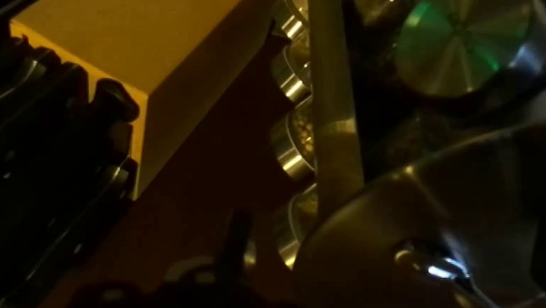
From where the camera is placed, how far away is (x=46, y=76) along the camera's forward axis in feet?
0.958

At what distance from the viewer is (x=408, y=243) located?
0.541 feet

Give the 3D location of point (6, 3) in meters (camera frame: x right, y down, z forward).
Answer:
(-0.157, -0.088, 0.317)

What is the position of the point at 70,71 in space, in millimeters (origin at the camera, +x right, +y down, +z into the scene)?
(-112, -46, 295)

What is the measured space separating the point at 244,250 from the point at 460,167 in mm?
66

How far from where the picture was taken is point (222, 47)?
1.252 feet

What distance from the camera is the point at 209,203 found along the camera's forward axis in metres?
0.397

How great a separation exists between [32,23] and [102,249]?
15.0 centimetres

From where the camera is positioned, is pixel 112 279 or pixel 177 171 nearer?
pixel 112 279

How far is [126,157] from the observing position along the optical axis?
1.109ft

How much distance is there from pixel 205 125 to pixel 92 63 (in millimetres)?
150

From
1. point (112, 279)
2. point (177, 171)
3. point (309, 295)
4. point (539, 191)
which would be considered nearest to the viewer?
point (539, 191)

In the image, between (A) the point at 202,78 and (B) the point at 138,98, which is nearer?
(B) the point at 138,98

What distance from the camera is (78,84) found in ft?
0.983

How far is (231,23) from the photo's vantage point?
1.211 ft

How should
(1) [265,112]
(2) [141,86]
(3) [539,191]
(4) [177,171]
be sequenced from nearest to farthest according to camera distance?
1. (3) [539,191]
2. (2) [141,86]
3. (4) [177,171]
4. (1) [265,112]

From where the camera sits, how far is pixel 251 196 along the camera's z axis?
409mm

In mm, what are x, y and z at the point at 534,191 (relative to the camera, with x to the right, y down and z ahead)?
(76, 11, 149)

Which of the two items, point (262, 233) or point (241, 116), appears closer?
point (262, 233)

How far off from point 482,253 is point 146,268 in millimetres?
251

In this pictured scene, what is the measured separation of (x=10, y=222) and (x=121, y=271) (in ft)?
0.404

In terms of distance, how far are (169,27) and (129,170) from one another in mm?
95

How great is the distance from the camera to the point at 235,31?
39.3cm
